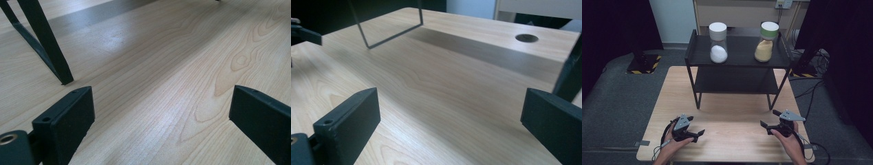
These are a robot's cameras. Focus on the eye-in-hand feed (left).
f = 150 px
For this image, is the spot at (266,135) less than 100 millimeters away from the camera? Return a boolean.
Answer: True
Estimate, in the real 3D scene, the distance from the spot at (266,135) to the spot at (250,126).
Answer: 8 millimeters.
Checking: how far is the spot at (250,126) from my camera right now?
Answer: 73 millimeters.
